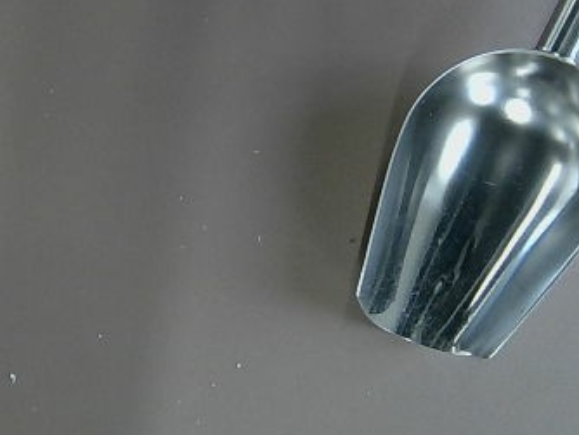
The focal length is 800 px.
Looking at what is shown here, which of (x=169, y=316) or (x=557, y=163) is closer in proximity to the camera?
(x=557, y=163)

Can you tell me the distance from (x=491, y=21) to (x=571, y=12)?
50mm

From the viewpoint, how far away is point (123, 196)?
1.281 ft

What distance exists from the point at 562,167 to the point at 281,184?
0.13m

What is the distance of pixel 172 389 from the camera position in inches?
15.72

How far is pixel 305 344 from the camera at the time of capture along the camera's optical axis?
0.40 metres

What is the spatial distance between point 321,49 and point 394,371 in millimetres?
161

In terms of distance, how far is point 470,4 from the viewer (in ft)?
1.27

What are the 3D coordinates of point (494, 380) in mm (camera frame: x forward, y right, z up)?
(403, 99, -79)

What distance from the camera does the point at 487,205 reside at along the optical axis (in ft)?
1.22

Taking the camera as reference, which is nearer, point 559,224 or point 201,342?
point 559,224

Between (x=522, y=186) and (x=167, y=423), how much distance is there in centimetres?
20.4

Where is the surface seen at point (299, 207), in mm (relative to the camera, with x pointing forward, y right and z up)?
(394, 4, 5)

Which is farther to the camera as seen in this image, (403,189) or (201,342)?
(201,342)

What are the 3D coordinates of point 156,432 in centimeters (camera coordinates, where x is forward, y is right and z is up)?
(40.1, -6.6, -10.7)

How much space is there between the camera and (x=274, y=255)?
395mm

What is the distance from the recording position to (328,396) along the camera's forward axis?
402 millimetres

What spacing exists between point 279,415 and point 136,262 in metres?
0.10

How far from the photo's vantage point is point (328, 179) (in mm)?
393

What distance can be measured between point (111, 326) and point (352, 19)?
0.19 meters

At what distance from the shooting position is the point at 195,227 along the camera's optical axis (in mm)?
393
